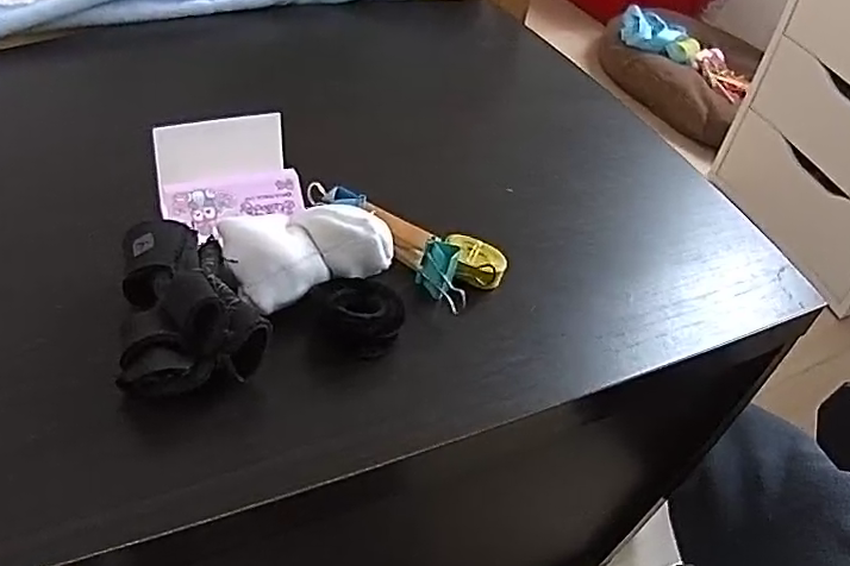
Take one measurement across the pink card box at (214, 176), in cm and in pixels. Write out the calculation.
Physical span ≈ 6.3 cm
Opposite edges: (157, 185), (285, 166)
Span in pixels = sqrt((285 - 157)^2 + (185 - 166)^2) = 129 px
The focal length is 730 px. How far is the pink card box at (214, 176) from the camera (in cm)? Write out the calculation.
Depth = focal length * physical span / span in pixels = 730 * 6.3 / 129 = 35.7 cm
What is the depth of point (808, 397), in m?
0.88
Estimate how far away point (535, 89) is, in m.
0.47
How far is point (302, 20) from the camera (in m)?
0.49
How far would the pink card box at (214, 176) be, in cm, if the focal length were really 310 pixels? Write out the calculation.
Depth = focal length * physical span / span in pixels = 310 * 6.3 / 129 = 15.1 cm
